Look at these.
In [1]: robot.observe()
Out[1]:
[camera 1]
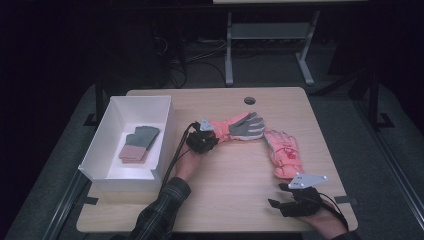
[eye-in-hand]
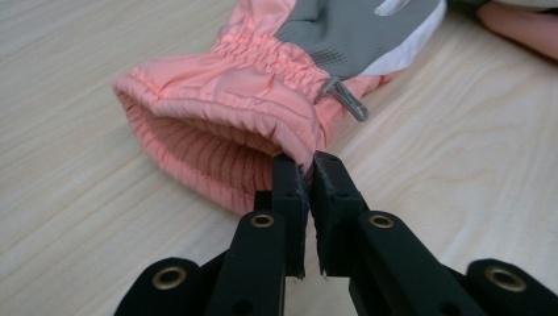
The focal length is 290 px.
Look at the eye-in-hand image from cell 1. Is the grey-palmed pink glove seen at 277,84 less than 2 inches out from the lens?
no
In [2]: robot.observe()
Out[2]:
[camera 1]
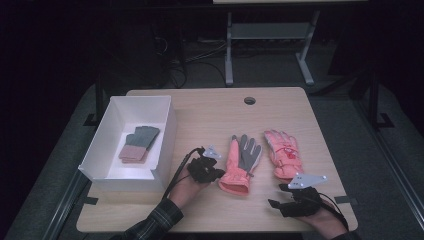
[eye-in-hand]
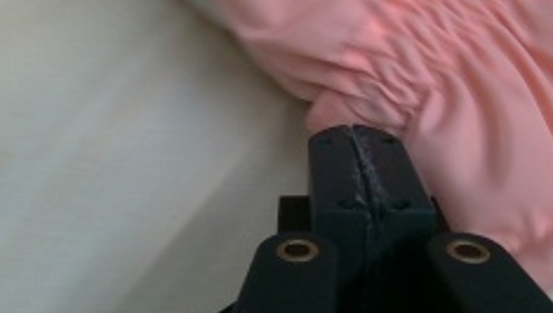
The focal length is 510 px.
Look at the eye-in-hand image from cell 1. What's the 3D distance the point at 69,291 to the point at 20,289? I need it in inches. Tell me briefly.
Approximately 0.8 inches.
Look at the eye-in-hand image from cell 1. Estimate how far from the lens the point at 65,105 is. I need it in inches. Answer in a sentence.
The camera is 6.8 inches from the point at 65,105.
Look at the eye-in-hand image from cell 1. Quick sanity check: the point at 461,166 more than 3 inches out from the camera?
yes
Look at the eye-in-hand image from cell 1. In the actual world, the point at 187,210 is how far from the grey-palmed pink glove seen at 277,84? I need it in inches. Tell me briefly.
Somewhere around 3.0 inches.
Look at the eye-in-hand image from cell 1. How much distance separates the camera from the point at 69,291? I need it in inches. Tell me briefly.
Depth: 4.7 inches.
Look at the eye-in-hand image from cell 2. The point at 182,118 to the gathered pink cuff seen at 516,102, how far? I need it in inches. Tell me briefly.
Just about 3.2 inches.
